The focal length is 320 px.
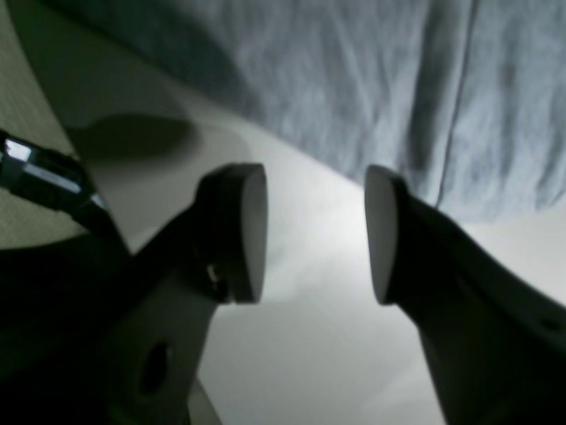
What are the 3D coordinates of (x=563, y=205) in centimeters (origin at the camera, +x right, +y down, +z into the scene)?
(27.5, -0.7, 28.8)

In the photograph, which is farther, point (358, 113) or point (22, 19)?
point (358, 113)

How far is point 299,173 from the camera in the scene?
0.15 m

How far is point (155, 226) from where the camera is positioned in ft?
0.44

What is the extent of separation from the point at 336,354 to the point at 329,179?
15.4cm

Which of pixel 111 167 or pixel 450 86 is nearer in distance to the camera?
pixel 111 167

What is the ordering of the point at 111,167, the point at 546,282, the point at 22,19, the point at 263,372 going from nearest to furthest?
the point at 22,19
the point at 111,167
the point at 263,372
the point at 546,282

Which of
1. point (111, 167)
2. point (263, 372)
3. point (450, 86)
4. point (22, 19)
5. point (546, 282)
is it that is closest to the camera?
point (22, 19)

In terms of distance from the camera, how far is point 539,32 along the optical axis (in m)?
0.16

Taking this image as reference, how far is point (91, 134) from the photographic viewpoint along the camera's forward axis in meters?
0.11

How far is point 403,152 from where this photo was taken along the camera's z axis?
0.17 m

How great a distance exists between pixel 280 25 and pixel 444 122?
102 mm

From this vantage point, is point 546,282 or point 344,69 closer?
point 344,69

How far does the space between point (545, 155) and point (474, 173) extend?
7.8 cm

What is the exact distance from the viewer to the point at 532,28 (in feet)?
0.53

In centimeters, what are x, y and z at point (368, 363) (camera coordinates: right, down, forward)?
(7.5, 13.2, 27.6)

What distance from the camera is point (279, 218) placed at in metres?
0.16

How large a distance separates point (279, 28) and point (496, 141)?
16.0 centimetres

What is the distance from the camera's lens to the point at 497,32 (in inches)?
5.99

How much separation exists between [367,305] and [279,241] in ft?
0.34

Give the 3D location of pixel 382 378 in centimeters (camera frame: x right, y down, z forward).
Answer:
(9.7, 16.1, 30.5)

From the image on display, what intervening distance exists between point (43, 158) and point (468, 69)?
84.4cm

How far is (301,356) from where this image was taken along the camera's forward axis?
22.5 cm
